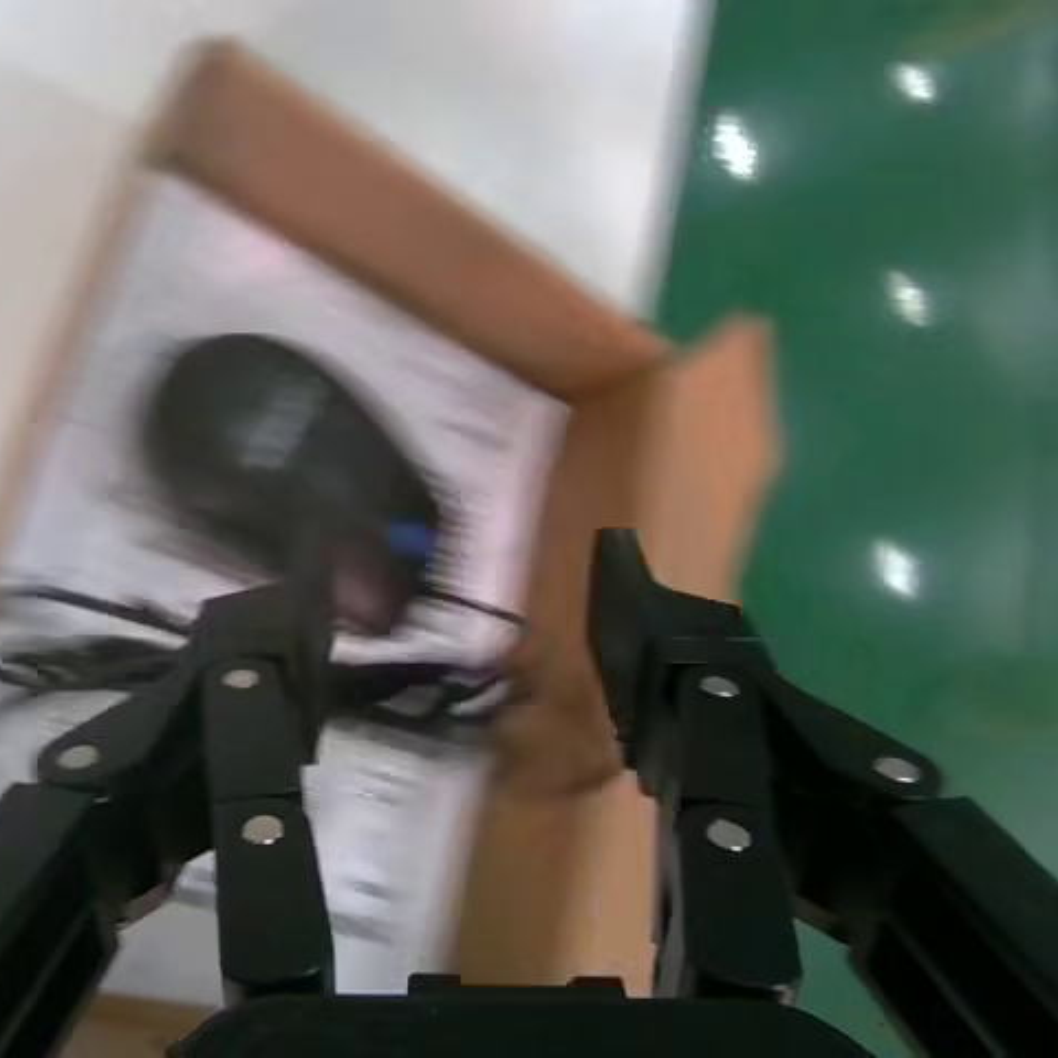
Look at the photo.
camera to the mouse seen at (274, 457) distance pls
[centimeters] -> 29.5cm
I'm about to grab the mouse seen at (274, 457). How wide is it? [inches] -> 2.5in
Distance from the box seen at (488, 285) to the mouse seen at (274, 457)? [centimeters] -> 9.4cm
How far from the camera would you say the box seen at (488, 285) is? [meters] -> 0.322m
